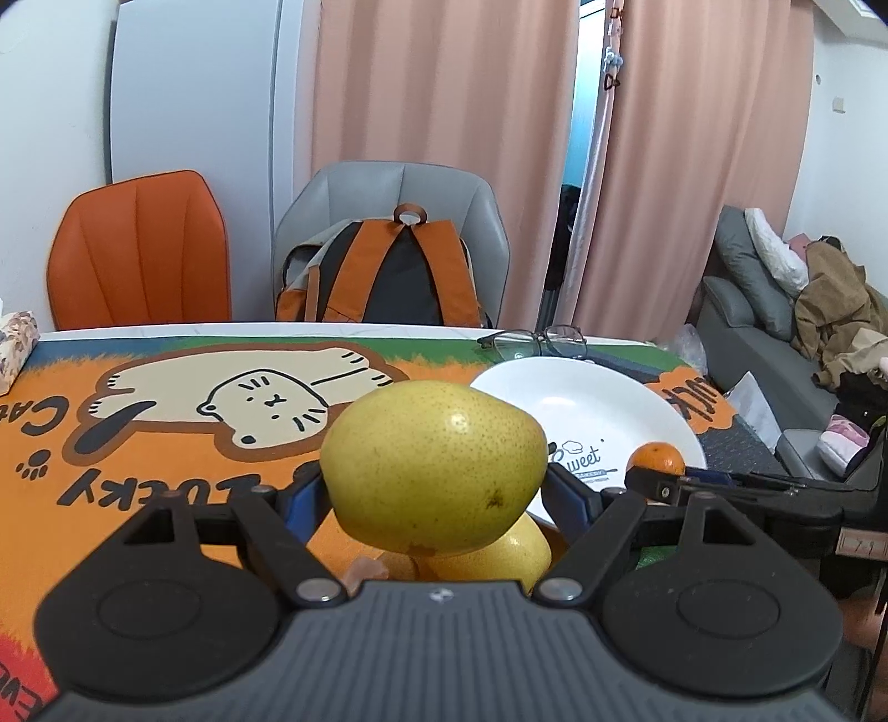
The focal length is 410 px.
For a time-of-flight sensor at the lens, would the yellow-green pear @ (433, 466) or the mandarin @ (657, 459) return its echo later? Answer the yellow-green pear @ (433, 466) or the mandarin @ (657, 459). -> the mandarin
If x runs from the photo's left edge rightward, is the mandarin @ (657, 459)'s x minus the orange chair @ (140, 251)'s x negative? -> no
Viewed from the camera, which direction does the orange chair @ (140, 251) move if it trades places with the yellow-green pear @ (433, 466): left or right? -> right
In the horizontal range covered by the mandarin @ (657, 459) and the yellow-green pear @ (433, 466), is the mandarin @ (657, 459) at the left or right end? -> right
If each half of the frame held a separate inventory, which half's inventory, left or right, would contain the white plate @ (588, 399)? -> right
